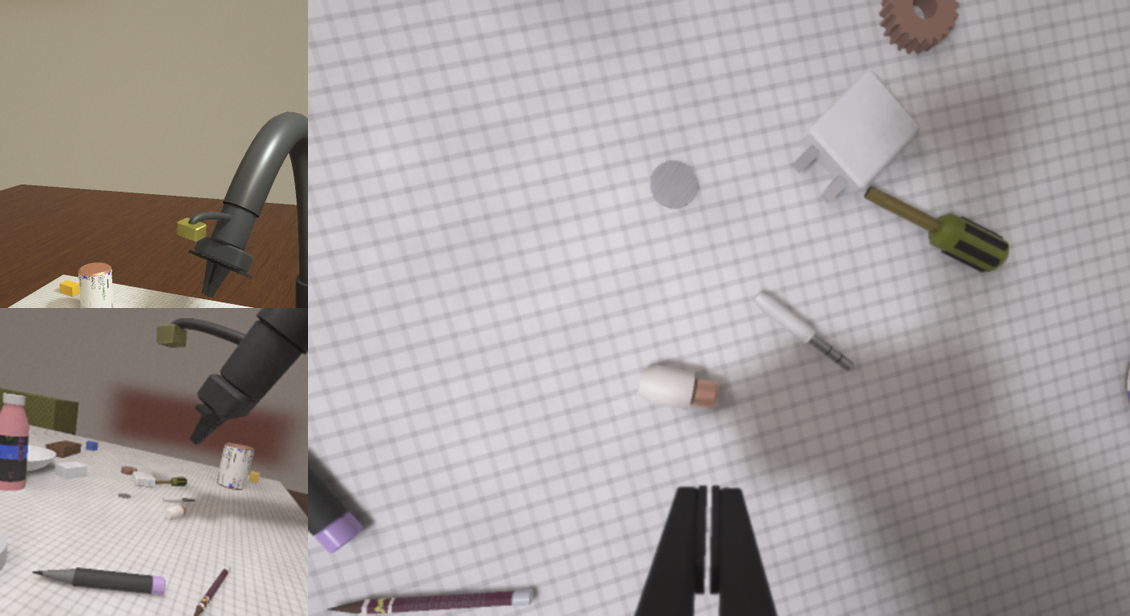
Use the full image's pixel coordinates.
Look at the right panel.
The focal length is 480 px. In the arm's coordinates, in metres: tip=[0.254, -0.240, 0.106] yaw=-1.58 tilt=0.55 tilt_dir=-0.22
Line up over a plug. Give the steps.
Plug: at (677, 388)
Spot straight below the gripper: (684, 402)
Offset right in the image: about -0.004 m
Offset up in the image: about 0.008 m
Image right, in the arm's axes = (cos(yaw), sin(yaw)) = (cos(-1.58), sin(-1.58)) = (-0.009, -1.000)
Image up, in the arm's axes = (-sin(yaw), cos(yaw)) = (1.000, -0.009)
Move = offset right * image right + offset up * image up = -0.004 * (-0.009, -1.000) + 0.008 * (1.000, -0.009) = (0.008, 0.004) m
Goal = tip + move = (0.254, -0.240) + (0.008, 0.004) = (0.262, -0.236) m
Length of the move = sqrt(0.008^2 + 0.004^2) = 0.009 m
Lined up before the move (within 0.02 m)? 0.009 < 0.02, so yes
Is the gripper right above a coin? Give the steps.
Coin: at (673, 183)
Spot straight below the gripper: (684, 402)
Offset right in the image: about -0.007 m
Offset up in the image: about 0.112 m
Image right, in the arm's axes = (cos(yaw), sin(yaw)) = (cos(-1.58), sin(-1.58)) = (-0.009, -1.000)
Image up, in the arm's axes = (-sin(yaw), cos(yaw)) = (1.000, -0.009)
Move = offset right * image right + offset up * image up = -0.007 * (-0.009, -1.000) + 0.112 * (1.000, -0.009) = (0.112, 0.006) m
Goal = tip + move = (0.254, -0.240) + (0.112, 0.006) = (0.366, -0.234) m
Length of the move = sqrt(0.112^2 + 0.006^2) = 0.112 m
Lined up (within 0.02 m)? 0.112 >= 0.02, so no
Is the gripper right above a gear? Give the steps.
Gear: at (917, 29)
Spot straight below the gripper: (684, 402)
Offset right in the image: about 0.120 m
Offset up in the image: about 0.198 m
Image right, in the arm's axes = (cos(yaw), sin(yaw)) = (cos(-1.58), sin(-1.58)) = (-0.009, -1.000)
Image up, in the arm's axes = (-sin(yaw), cos(yaw)) = (1.000, -0.009)
Move = offset right * image right + offset up * image up = 0.120 * (-0.009, -1.000) + 0.198 * (1.000, -0.009) = (0.197, -0.122) m
Goal = tip + move = (0.254, -0.240) + (0.197, -0.122) = (0.451, -0.362) m
Length of the move = sqrt(0.197^2 + (-0.122)^2) = 0.232 m
Lined up (within 0.02 m)? 0.232 >= 0.02, so no
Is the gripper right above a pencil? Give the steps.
Pencil: at (438, 602)
Spot straight below the gripper: (684, 402)
Offset right in the image: about -0.121 m
Offset up in the image: about -0.103 m
Image right, in the arm's axes = (cos(yaw), sin(yaw)) = (cos(-1.58), sin(-1.58)) = (-0.009, -1.000)
Image up, in the arm's axes = (-sin(yaw), cos(yaw)) = (1.000, -0.009)
Move = offset right * image right + offset up * image up = -0.121 * (-0.009, -1.000) + (-0.103) * (1.000, -0.009) = (-0.102, 0.122) m
Goal = tip + move = (0.254, -0.240) + (-0.102, 0.122) = (0.152, -0.118) m
Length of the move = sqrt((-0.102)^2 + 0.122^2) = 0.159 m
Lined up (within 0.02 m)? 0.159 >= 0.02, so no
